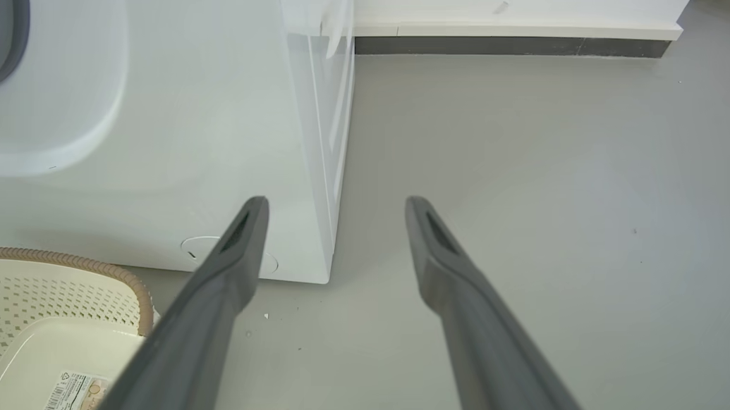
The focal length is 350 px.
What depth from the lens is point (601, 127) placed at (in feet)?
2.21

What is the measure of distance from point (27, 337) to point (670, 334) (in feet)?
2.75

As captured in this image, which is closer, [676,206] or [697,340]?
[697,340]

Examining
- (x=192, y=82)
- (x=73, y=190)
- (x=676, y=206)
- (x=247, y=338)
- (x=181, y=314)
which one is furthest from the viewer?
(x=676, y=206)

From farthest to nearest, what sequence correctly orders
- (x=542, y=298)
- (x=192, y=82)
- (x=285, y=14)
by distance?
(x=542, y=298) > (x=192, y=82) > (x=285, y=14)

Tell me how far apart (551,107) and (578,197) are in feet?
0.73

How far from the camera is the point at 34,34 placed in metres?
0.19

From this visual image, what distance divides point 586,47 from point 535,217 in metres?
0.48

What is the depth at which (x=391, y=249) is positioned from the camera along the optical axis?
1.710 feet

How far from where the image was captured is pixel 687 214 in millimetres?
567

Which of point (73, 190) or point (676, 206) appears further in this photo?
point (676, 206)

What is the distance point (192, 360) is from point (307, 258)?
0.33 meters

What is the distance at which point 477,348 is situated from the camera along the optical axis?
70 millimetres

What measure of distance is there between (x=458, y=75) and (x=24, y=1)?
2.426 feet

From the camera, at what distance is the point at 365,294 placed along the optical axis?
0.48 metres

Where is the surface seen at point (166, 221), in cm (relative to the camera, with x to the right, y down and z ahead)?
(-20.4, 1.7, 33.8)

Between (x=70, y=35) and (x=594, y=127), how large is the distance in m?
0.78

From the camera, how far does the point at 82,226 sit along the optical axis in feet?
1.18

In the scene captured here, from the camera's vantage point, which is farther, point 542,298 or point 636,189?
point 636,189

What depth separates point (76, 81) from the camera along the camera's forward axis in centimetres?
22.2

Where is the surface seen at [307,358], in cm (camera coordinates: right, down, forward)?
(-7.2, 18.9, 42.9)

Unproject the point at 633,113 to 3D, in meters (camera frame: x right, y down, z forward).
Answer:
(0.521, -0.180, 0.699)

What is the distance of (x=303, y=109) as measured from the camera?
229 mm
